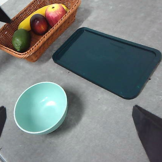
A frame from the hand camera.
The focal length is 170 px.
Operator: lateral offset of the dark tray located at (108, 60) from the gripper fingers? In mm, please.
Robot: From here, 106 mm right.
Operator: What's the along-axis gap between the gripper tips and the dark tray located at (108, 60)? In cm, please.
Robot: The dark tray located at (108, 60): 33.9 cm.
